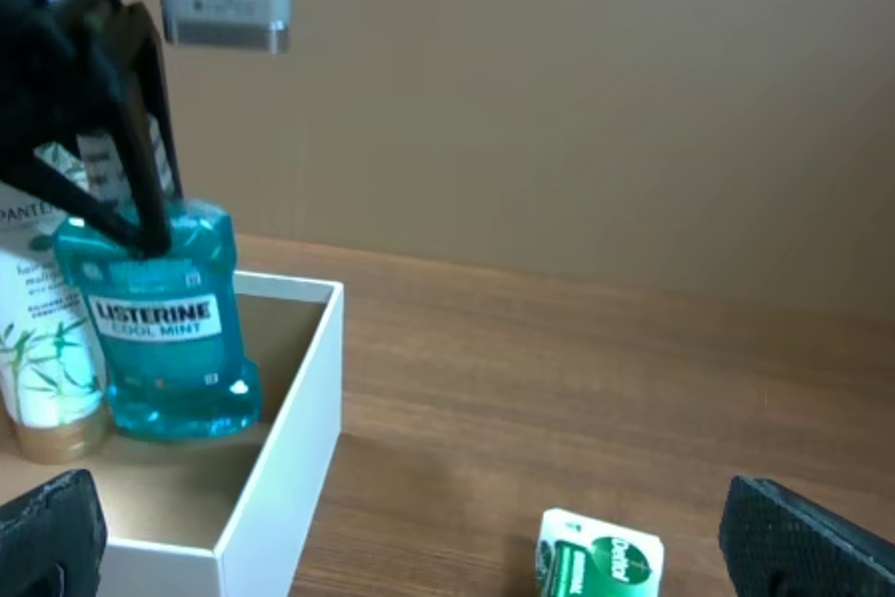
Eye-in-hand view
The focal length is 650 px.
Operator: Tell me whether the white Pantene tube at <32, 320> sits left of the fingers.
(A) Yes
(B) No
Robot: A
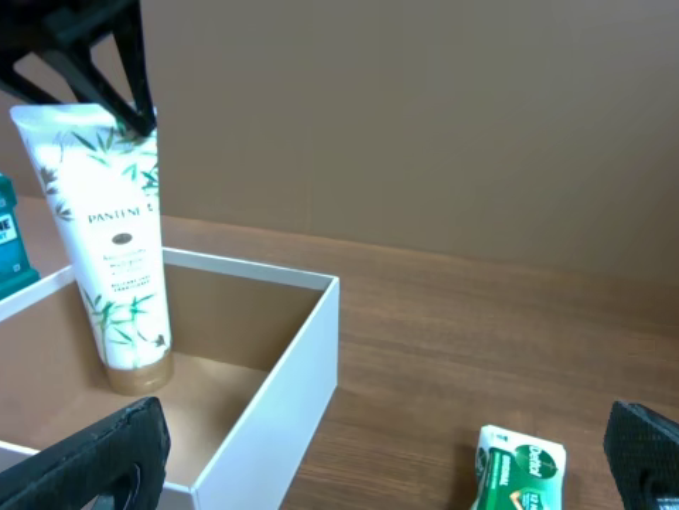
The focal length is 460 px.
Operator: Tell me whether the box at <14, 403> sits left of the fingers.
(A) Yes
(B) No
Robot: A
